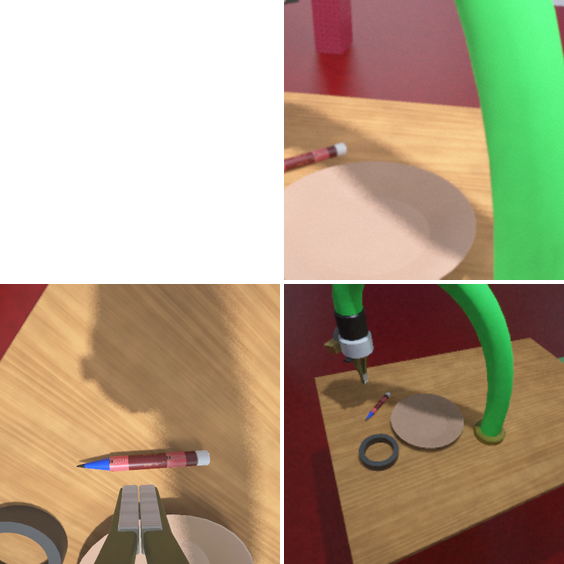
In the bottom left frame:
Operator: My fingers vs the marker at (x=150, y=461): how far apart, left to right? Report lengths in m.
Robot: 0.013 m to the right, more or less.
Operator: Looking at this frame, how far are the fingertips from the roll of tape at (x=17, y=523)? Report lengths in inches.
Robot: About 6.3 in from the roll of tape at (x=17, y=523).
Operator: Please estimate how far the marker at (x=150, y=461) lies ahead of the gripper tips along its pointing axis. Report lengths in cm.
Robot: The marker at (x=150, y=461): 8.8 cm.
